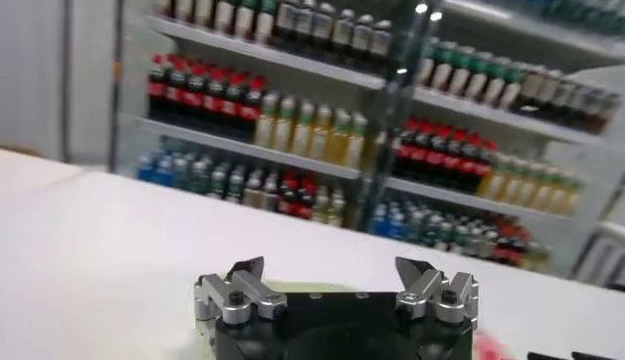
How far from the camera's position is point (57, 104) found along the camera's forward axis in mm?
1773

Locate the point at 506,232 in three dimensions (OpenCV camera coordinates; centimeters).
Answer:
(86.0, 20.8, 142.0)

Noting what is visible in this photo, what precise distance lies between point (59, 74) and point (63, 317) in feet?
6.450

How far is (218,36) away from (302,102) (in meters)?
0.393

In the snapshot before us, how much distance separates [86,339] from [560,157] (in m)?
1.927

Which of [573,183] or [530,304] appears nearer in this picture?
[530,304]

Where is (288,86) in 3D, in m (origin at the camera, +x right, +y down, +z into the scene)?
(-0.111, -0.454, 1.486)

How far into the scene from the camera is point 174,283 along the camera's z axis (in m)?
0.362

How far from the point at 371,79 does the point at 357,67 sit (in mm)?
83

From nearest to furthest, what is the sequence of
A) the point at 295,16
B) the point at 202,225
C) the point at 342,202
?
the point at 202,225
the point at 295,16
the point at 342,202

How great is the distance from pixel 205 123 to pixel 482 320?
3.666ft

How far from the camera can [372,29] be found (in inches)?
46.87

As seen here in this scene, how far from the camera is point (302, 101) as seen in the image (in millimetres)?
1345

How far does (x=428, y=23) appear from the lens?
1.064 m

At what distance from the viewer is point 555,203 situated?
1377 millimetres

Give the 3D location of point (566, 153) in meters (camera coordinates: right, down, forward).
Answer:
(1.221, -0.155, 1.531)

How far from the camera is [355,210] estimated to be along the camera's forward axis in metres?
1.281

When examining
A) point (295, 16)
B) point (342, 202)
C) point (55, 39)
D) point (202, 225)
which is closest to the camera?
point (202, 225)

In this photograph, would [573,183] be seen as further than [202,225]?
Yes

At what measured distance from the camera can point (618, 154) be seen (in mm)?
1294

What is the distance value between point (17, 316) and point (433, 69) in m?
1.334

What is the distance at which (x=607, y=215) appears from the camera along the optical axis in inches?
50.30

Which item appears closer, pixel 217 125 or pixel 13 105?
pixel 217 125
